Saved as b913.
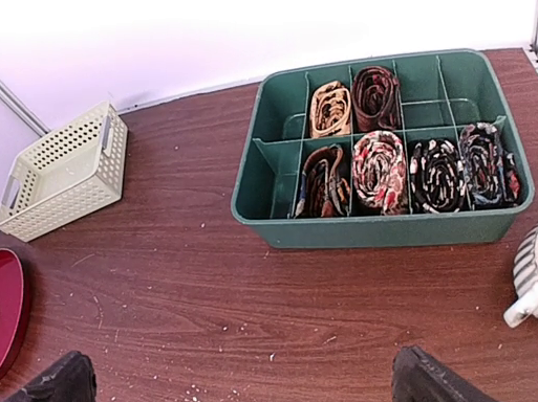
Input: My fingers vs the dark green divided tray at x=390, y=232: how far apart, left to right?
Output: 14.8 centimetres to the right.
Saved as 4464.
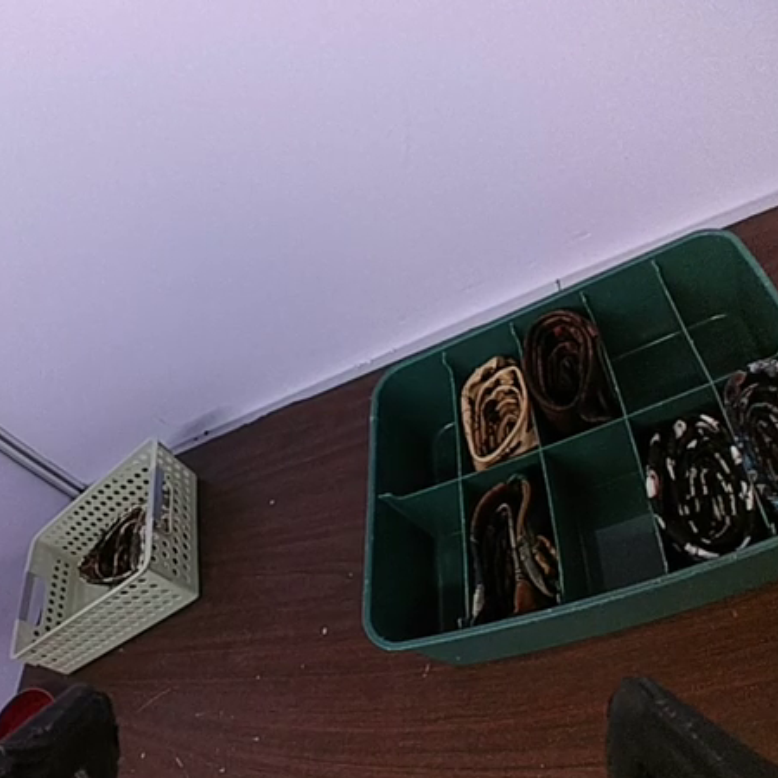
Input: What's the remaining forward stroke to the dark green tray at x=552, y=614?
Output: About 15.2 centimetres.
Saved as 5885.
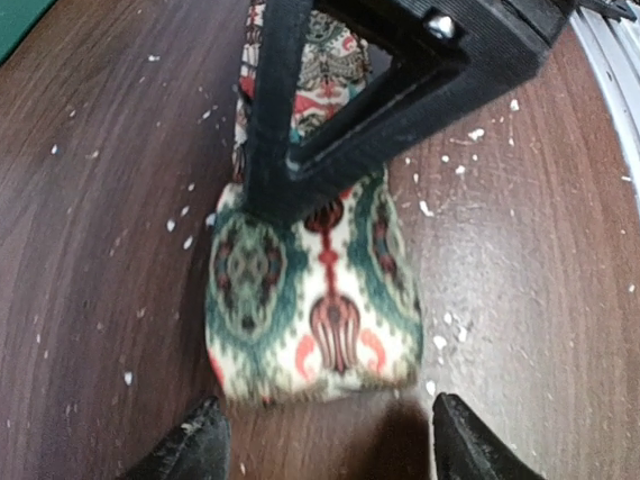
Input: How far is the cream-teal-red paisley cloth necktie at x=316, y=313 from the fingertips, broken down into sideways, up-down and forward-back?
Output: 0.3 centimetres to the left, 3.0 centimetres up, 0.7 centimetres forward.
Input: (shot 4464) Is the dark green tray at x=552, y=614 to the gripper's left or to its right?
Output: Right.
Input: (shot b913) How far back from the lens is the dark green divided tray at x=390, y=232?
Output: About 32.6 centimetres.
